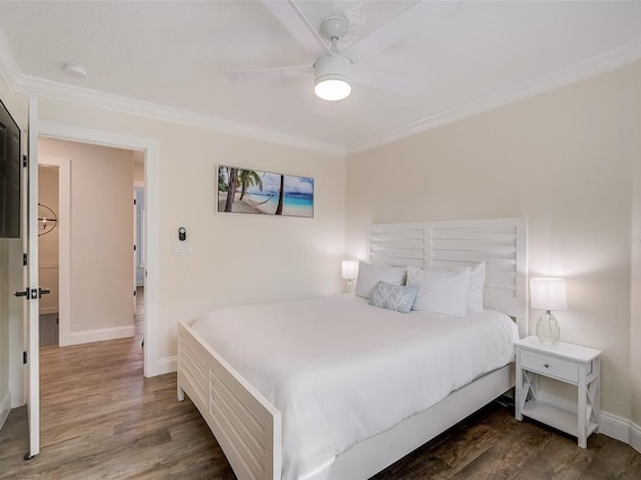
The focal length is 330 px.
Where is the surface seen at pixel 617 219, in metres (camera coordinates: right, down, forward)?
(2.01, -0.14, 2.29)

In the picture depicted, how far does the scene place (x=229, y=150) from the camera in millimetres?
3587

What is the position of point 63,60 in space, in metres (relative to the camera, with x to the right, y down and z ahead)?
(-1.83, -1.28, 2.28)

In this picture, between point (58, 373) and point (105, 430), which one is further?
point (58, 373)

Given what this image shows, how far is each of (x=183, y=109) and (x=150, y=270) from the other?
5.28 feet

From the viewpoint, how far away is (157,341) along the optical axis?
10.3ft

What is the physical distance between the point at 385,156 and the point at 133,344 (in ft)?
12.7

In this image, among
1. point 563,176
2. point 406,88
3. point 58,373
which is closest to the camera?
point 406,88

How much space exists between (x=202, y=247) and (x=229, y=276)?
443 millimetres

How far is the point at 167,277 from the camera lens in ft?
10.5

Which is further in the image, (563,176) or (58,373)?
(58,373)

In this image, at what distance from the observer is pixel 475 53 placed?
2.27m

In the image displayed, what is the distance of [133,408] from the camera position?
2512 mm

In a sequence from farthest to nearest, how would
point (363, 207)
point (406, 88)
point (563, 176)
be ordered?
point (363, 207), point (563, 176), point (406, 88)

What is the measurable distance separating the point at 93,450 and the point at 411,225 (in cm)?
325

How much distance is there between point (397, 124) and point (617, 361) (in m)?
2.74

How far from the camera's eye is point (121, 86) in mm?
2671

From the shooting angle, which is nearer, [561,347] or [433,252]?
[561,347]

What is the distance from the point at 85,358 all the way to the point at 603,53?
5.29 meters

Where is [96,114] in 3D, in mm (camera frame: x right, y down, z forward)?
(-1977, -1110, 2833)

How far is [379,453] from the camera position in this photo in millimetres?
1714

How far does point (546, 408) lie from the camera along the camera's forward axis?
251 centimetres

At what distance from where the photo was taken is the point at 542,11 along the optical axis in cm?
186
